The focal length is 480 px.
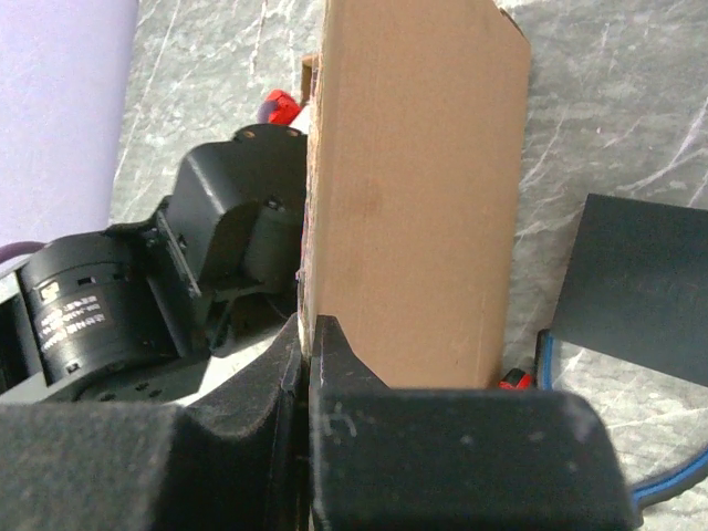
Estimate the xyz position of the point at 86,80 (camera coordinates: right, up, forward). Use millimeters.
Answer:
(-392, 271, 681)

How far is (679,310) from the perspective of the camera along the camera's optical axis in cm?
29.0

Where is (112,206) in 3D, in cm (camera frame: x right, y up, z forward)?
(-36.8, 9.0, 71.2)

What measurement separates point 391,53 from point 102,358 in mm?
162

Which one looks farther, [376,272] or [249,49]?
[249,49]

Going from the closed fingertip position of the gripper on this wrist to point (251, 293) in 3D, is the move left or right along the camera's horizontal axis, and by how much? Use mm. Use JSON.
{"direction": "left", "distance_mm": 38}

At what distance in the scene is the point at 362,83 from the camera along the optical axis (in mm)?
162

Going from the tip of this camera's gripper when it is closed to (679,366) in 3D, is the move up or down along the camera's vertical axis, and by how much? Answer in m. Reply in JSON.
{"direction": "down", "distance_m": 0.042}

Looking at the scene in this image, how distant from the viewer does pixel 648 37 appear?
32.6 centimetres

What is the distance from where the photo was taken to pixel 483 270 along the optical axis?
11.96 inches

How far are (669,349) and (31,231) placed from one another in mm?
747

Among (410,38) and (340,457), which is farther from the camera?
(410,38)

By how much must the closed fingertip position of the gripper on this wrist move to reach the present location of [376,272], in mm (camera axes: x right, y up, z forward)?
(20, 15, 35)

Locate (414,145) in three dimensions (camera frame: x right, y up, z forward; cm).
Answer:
(2.5, 5.1, 20.4)

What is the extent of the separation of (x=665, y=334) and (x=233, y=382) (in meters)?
0.294

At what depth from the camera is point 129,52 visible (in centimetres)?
72.6

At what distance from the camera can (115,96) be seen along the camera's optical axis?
719mm

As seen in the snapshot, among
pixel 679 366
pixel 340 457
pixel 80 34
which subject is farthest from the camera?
pixel 80 34

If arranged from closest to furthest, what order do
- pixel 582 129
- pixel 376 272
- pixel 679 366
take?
pixel 376 272 → pixel 679 366 → pixel 582 129

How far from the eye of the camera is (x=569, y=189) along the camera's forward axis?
1.150 ft

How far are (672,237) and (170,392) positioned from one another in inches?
11.66

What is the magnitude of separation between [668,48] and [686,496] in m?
0.286

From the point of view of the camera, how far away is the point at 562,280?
0.350 meters

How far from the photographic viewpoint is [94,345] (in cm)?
18.6

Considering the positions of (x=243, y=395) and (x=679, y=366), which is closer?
(x=243, y=395)

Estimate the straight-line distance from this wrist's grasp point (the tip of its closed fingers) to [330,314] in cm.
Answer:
0.8
